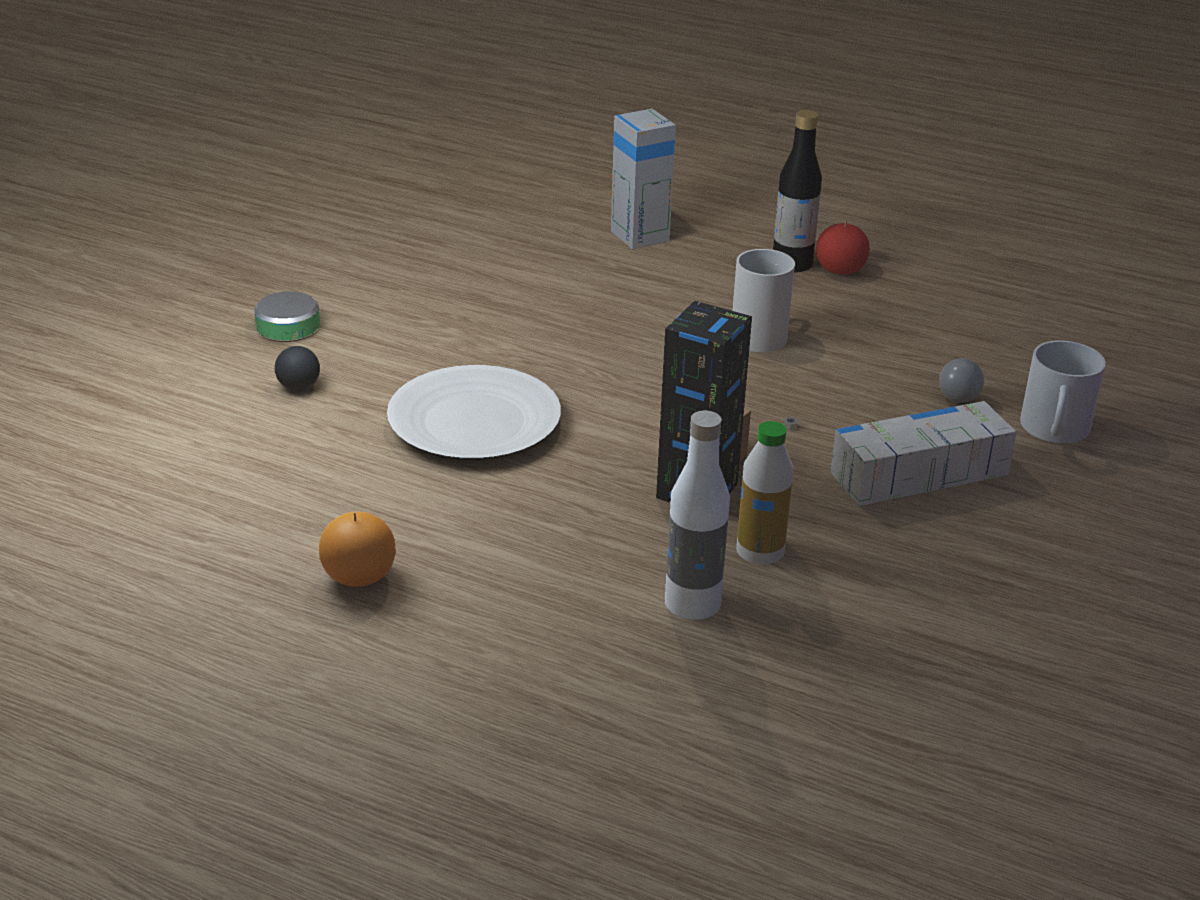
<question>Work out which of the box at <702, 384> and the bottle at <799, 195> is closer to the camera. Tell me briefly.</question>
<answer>The box, by the look of it.</answer>
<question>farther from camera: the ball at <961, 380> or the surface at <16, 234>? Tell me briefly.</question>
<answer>The surface at <16, 234> is more distant.</answer>
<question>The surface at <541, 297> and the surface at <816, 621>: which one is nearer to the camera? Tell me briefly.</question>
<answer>Should be the surface at <816, 621>.</answer>
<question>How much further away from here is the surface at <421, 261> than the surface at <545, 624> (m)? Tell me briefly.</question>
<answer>The surface at <421, 261> is 0.67 metres farther back.</answer>
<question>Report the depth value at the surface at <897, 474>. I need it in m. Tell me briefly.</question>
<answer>That's 1.89 metres.</answer>
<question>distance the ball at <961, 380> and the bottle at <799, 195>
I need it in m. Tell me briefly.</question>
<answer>Around 0.41 metres, point to point.</answer>
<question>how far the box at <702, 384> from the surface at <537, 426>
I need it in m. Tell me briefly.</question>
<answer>approx 0.29 metres</answer>
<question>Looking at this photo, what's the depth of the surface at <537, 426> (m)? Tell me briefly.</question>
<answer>Approximately 2.00 metres.</answer>
